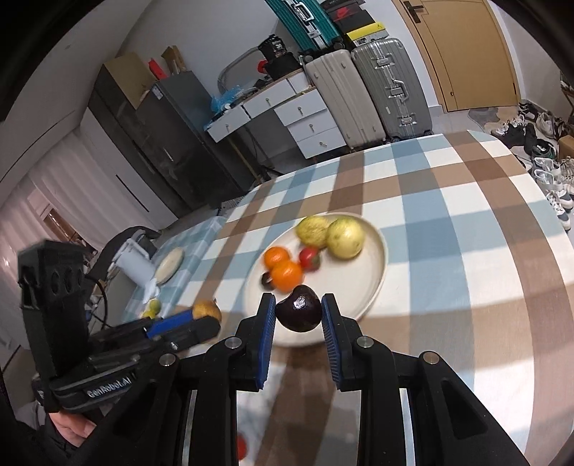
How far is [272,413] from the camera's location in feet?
0.611

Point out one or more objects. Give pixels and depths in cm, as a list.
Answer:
- white kettle (138, 262): 90.0 cm
- dark purple fruit (300, 314): 12.0 cm
- small plate (169, 265): 82.5 cm

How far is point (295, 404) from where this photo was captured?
0.604 feet

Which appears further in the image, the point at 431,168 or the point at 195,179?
the point at 195,179

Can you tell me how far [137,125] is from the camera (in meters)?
1.611

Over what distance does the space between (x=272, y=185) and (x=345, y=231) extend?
1.332 ft

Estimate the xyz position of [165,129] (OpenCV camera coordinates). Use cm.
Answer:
(-125.1, -113.0, 158.6)

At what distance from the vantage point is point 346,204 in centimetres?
36.7

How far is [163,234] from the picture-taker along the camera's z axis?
2867 millimetres

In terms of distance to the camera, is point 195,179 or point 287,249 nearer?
point 287,249

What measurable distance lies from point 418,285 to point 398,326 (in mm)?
50

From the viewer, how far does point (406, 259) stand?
0.775 feet

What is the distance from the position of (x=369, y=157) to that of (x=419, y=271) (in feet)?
1.033

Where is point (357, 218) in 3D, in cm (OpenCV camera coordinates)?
(8.1, -4.0, 28.4)

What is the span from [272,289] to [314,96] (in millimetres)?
1406

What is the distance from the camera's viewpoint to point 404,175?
0.339 meters

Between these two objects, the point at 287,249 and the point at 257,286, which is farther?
the point at 287,249

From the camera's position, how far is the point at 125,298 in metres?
0.983
